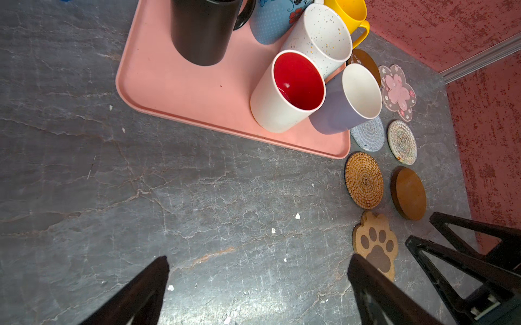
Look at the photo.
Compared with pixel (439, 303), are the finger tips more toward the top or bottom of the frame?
top
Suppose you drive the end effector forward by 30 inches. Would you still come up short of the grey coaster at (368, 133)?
no
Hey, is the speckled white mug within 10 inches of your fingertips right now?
no
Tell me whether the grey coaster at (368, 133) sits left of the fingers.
no
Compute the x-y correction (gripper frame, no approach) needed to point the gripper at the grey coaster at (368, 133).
right: 9.6 inches / down: 1.7 inches
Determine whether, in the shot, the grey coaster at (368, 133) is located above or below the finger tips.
above
